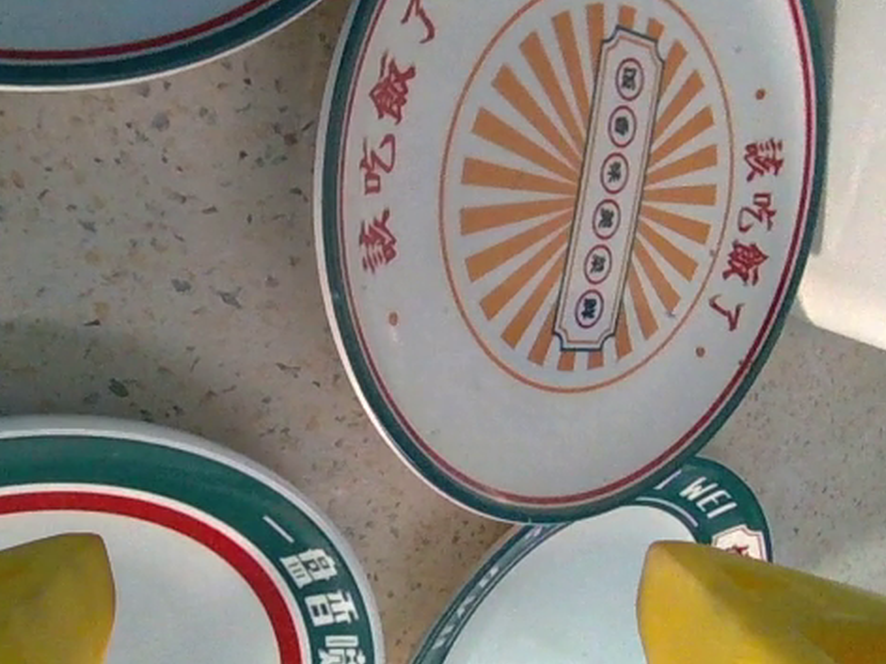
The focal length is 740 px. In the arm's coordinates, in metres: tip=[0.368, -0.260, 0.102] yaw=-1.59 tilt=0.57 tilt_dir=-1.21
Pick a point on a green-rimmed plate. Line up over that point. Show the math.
Green-rimmed plate: pixel (247, 648)
Going straight down, the gripper lands at: (178, 373)
Gap right in the picture ≈ 0.014 m
Gap up in the picture ≈ -0.079 m
Picture right, in the arm's axes = (cos(yaw), sin(yaw)) = (cos(-1.59), sin(-1.59)) = (-0.019, -1.000)
Picture up, in the arm's axes = (-sin(yaw), cos(yaw)) = (1.000, -0.019)
Move = gap right * picture right + gap up * picture up = 0.014 * (-0.019, -1.000) + (-0.079) * (1.000, -0.019) = (-0.079, -0.012) m
Target = tip + move = (0.368, -0.260) + (-0.079, -0.012) = (0.289, -0.272) m
Distance to move = sqrt((-0.079)^2 + (-0.012)^2) = 0.080 m
Lined up before moving (within 0.02 m)? 0.080 >= 0.02, so no
